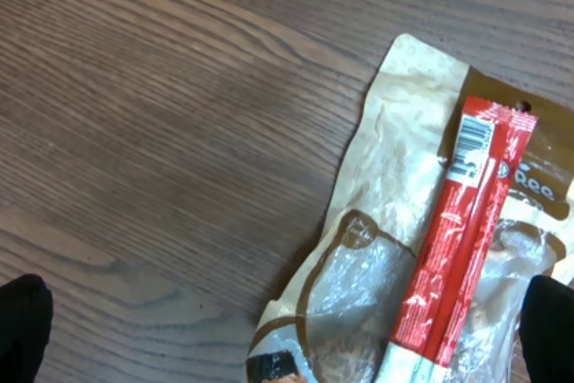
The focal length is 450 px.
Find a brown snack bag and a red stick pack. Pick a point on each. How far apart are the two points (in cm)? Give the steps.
Brown snack bag: at (573, 212), depth ≈ 22.4 cm
Red stick pack: at (496, 128), depth ≈ 21.4 cm
Difference in the image plane ≈ 6.1 cm
Depth difference = 22.4 − 21.4 = 1.0 cm
Straight-line distance = √(difference in the image plane² + depth difference²) = √(6.1² + 1.0²) = 6.2 cm
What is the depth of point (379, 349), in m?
0.220
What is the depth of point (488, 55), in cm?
25.1
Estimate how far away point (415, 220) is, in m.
0.227
